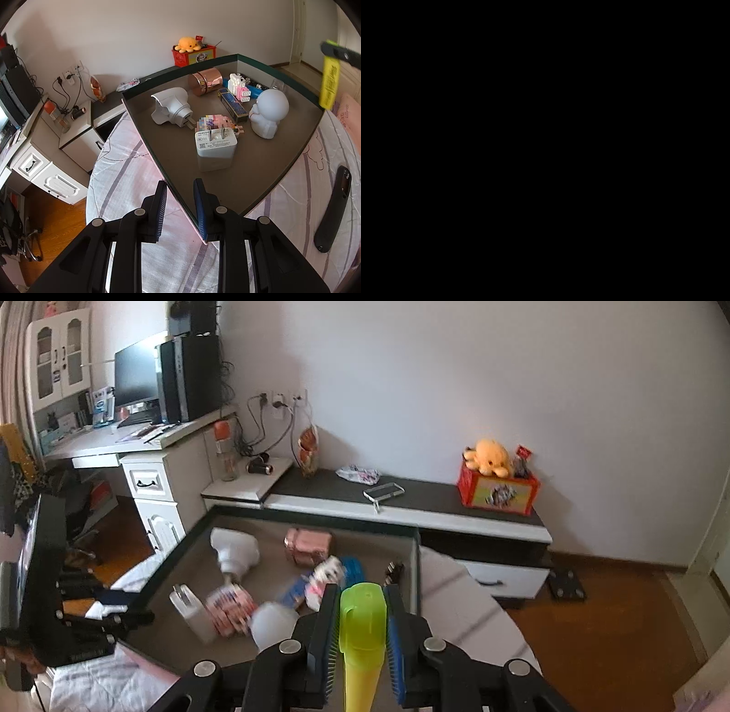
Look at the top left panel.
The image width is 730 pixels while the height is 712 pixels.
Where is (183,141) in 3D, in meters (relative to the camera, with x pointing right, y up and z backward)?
(0.004, 0.007, -0.197)

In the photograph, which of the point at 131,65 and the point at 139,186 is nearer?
the point at 139,186

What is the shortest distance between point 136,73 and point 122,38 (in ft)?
1.11

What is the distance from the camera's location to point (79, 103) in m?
0.90

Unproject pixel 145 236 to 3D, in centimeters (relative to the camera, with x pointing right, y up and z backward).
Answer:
(-1.9, -4.8, -6.4)

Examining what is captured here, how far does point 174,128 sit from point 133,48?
3.426ft

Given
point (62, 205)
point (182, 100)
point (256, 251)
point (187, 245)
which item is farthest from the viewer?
point (62, 205)

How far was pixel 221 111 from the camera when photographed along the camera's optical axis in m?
0.22

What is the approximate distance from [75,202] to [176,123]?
1.19 metres

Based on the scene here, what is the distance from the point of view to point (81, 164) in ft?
2.90

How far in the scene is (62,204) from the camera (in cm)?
87.4

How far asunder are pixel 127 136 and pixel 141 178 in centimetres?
8.6

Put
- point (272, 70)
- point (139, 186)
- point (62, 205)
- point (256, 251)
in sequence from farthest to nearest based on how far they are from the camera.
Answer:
1. point (62, 205)
2. point (272, 70)
3. point (139, 186)
4. point (256, 251)

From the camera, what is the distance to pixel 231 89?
22.2 centimetres

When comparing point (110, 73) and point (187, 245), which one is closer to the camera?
point (187, 245)

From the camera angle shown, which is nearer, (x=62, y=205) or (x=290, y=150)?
(x=290, y=150)

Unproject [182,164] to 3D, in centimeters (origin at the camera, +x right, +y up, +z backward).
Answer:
(0.2, -2.3, -17.6)

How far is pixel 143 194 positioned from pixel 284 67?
10.493ft

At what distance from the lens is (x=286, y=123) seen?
19.0 cm

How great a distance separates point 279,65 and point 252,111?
9.649 feet

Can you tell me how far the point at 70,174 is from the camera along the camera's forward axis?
0.71 metres

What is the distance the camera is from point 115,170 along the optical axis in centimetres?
18.5

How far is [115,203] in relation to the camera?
15.4 cm
